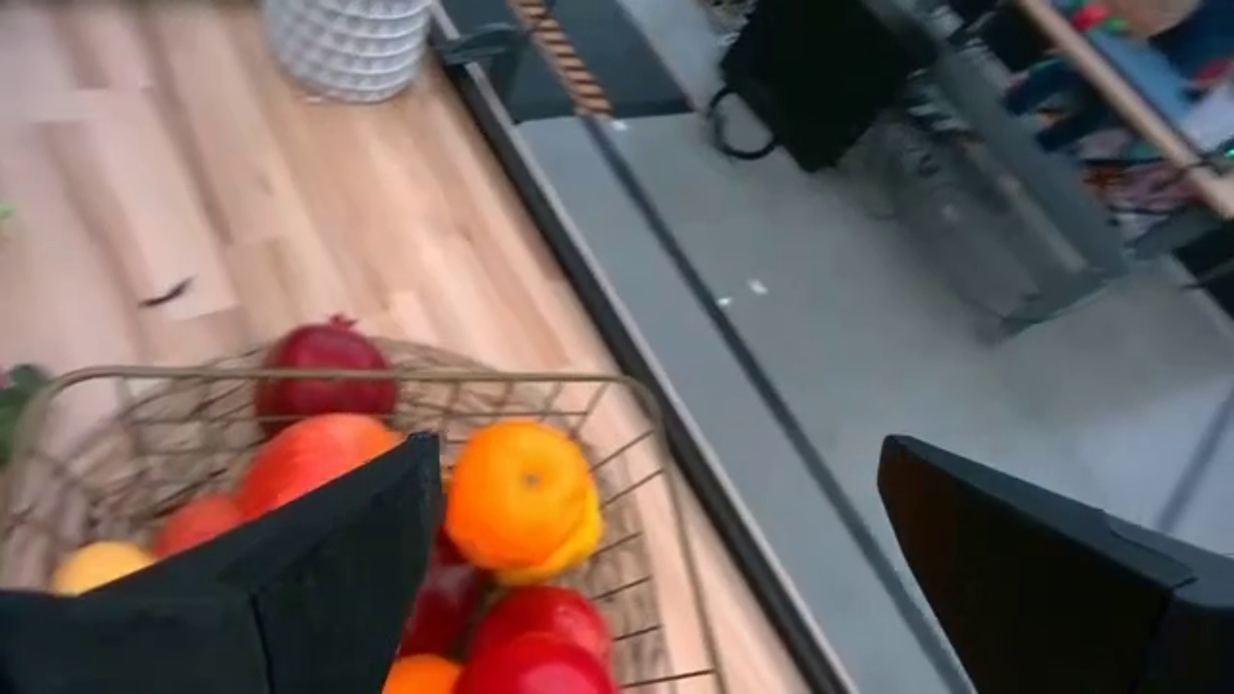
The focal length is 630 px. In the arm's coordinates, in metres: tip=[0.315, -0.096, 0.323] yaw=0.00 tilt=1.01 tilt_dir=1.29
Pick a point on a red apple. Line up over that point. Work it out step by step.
Red apple: at (536, 664)
Going straight down, the gripper lands at: (419, 659)
Offset right in the picture: about 0.040 m
Offset up in the picture: about -0.007 m
Picture right, in the arm's axes = (cos(yaw), sin(yaw)) = (cos(0.00), sin(0.00)) = (1.000, 0.000)
Picture up, in the arm's axes = (-sin(yaw), cos(yaw)) = (0.000, 1.000)
Move = offset right * picture right + offset up * picture up = 0.040 * (1.000, 0.000) + (-0.007) * (0.000, 1.000) = (0.040, -0.007) m
New position = tip + move = (0.315, -0.096) + (0.040, -0.007) = (0.355, -0.103) m
Distance to move = sqrt(0.040^2 + (-0.007)^2) = 0.041 m
Already lined up (within 0.02 m)? 0.041 >= 0.02, so no
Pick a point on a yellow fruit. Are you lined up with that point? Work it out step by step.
Yellow fruit: at (101, 561)
Going straight down, the gripper lands at: (419, 659)
Offset right in the picture: about -0.132 m
Offset up in the picture: about 0.021 m
Picture right, in the arm's axes = (cos(yaw), sin(yaw)) = (cos(0.00), sin(0.00)) = (1.000, 0.000)
Picture up, in the arm's axes = (-sin(yaw), cos(yaw)) = (0.000, 1.000)
Move = offset right * picture right + offset up * picture up = -0.132 * (1.000, 0.000) + 0.021 * (0.000, 1.000) = (-0.132, 0.021) m
New position = tip + move = (0.315, -0.096) + (-0.132, 0.021) = (0.183, -0.075) m
Distance to move = sqrt((-0.132)^2 + 0.021^2) = 0.134 m
Lined up (within 0.02 m)? 0.134 >= 0.02, so no
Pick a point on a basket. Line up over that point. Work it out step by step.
Basket: at (101, 480)
Going straight down, the gripper lands at: (419, 659)
Offset right in the picture: about -0.175 m
Offset up in the picture: about 0.084 m
Picture right, in the arm's axes = (cos(yaw), sin(yaw)) = (cos(0.00), sin(0.00)) = (1.000, 0.000)
Picture up, in the arm's axes = (-sin(yaw), cos(yaw)) = (0.000, 1.000)
Move = offset right * picture right + offset up * picture up = -0.175 * (1.000, 0.000) + 0.084 * (0.000, 1.000) = (-0.175, 0.084) m
New position = tip + move = (0.315, -0.096) + (-0.175, 0.084) = (0.140, -0.012) m
Distance to move = sqrt((-0.175)^2 + 0.084^2) = 0.194 m
Already lined up (within 0.02 m)? 0.194 >= 0.02, so no
